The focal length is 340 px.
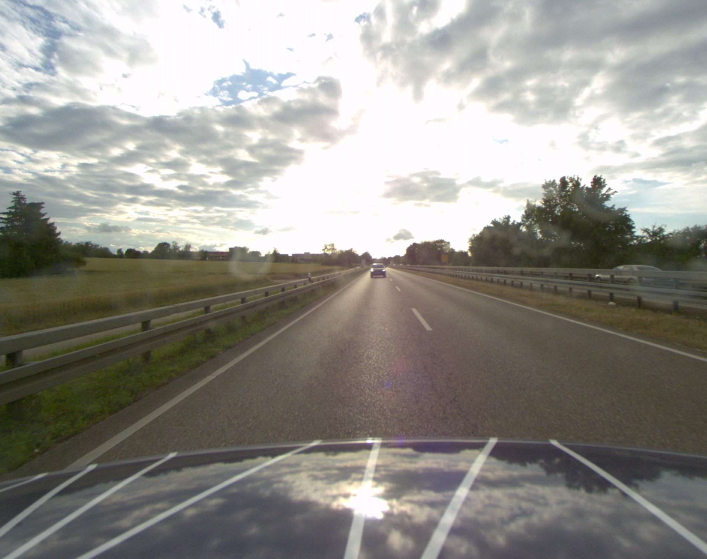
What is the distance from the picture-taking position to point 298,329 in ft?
30.3

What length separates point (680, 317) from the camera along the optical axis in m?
8.97

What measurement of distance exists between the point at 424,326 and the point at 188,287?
69.1 ft

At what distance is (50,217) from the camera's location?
42.4 metres

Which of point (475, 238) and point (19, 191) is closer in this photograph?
point (19, 191)

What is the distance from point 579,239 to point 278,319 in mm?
31261

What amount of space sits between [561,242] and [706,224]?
2492 inches

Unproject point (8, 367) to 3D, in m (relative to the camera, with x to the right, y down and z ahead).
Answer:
(-3.43, 0.87, 3.74)

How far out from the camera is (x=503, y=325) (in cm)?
847

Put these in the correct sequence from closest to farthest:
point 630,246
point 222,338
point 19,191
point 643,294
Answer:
point 222,338 < point 643,294 < point 630,246 < point 19,191

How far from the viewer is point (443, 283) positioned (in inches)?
1025

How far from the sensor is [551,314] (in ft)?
32.0

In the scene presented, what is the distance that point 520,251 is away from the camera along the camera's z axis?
49.3m

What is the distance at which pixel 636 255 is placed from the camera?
2603 centimetres

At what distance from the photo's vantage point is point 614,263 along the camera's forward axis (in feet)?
91.6

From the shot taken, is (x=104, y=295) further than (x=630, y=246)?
No

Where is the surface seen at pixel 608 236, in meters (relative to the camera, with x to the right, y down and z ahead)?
(22.86, -3.82, 28.70)

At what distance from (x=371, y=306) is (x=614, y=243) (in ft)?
90.2

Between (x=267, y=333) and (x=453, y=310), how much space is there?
619 cm

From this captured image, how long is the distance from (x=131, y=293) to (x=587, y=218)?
37444mm

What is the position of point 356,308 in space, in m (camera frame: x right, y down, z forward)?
(0.20, 1.09, 13.16)

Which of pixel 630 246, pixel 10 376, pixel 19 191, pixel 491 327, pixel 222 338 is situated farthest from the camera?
pixel 19 191

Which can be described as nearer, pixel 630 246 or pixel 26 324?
pixel 26 324
